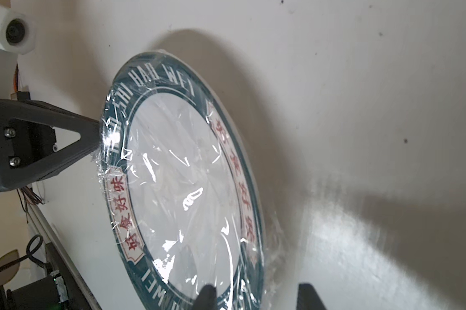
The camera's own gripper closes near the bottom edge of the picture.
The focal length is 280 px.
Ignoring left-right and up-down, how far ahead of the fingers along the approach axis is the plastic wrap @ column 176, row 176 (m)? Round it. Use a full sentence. In the gripper's forward direction, the gap from the tips to the plastic wrap @ column 176, row 176 measures 0.09 meters.
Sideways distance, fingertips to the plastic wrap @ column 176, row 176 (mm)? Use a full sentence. To be in line with the plastic wrap @ column 176, row 176, the fingertips should slide 49 millimeters to the left.
